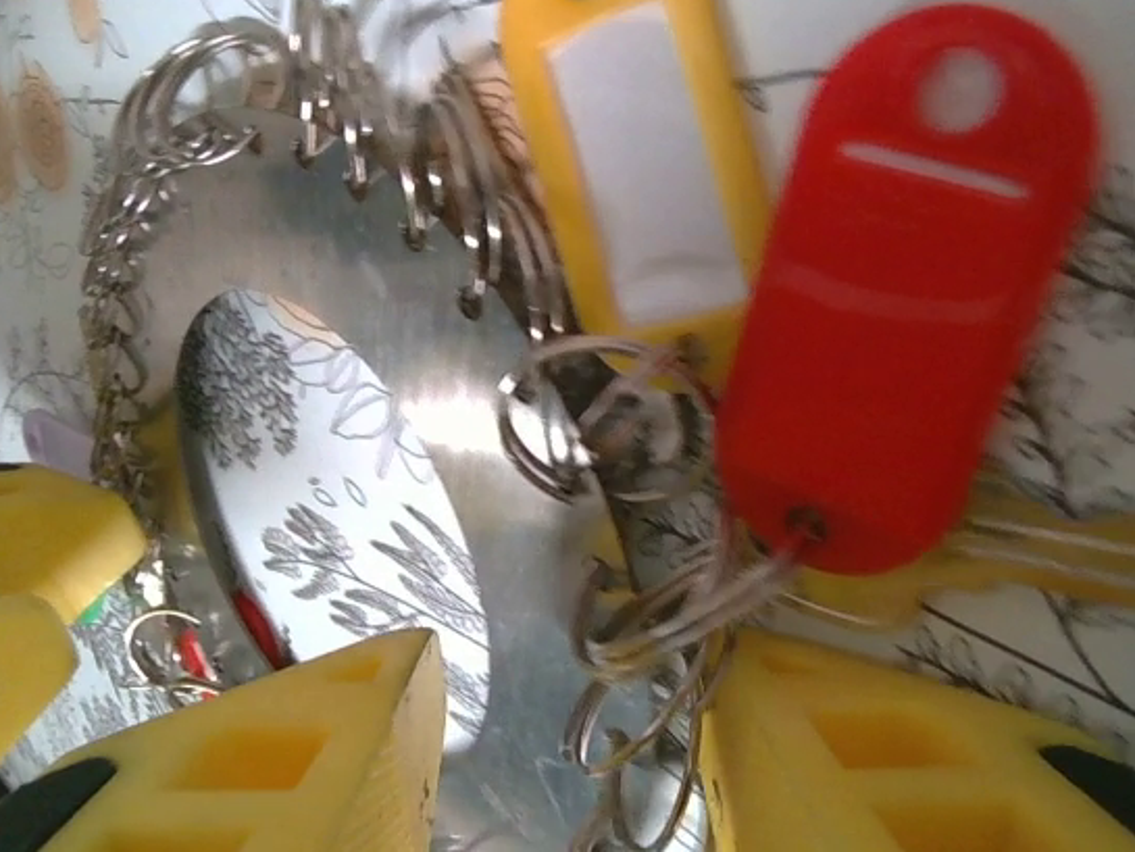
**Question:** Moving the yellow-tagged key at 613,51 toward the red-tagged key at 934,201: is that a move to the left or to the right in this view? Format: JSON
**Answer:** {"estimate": "right"}

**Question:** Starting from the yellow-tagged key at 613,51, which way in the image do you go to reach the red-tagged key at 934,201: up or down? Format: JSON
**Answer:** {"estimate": "down"}

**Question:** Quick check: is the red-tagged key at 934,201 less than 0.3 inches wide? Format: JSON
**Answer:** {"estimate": false}

